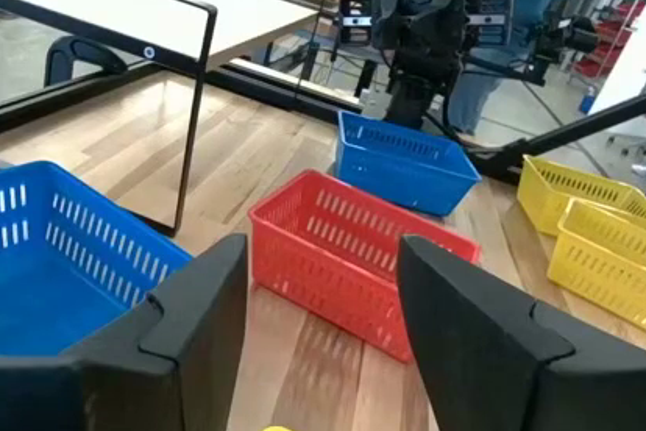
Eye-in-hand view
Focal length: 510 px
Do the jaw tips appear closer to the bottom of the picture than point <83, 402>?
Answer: no
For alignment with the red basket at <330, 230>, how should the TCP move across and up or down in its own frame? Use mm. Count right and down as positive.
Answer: [27, 141]
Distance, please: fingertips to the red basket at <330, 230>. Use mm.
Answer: 330
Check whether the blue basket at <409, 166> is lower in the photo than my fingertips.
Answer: no
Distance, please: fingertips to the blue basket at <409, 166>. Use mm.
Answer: 434
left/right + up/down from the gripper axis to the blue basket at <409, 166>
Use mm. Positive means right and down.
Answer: [117, 119]
